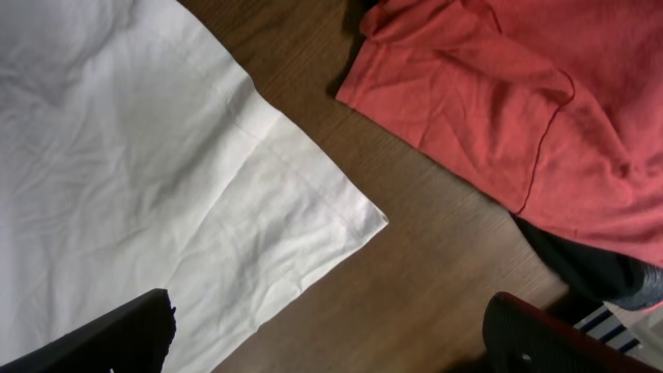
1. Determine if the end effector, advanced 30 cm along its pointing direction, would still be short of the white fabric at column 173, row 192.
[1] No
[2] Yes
[1]
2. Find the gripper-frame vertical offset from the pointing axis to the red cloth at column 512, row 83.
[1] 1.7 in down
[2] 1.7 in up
[2]
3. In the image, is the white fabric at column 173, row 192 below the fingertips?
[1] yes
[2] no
[2]
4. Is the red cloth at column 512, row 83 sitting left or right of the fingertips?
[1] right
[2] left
[1]
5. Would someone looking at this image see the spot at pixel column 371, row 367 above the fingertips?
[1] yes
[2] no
[2]
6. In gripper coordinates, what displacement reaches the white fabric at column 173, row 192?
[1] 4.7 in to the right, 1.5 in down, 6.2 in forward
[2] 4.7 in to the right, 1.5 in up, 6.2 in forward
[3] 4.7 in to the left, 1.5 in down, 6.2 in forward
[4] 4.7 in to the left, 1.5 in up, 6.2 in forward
[3]
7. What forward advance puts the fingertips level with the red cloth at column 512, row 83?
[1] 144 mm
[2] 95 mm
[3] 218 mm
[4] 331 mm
[1]
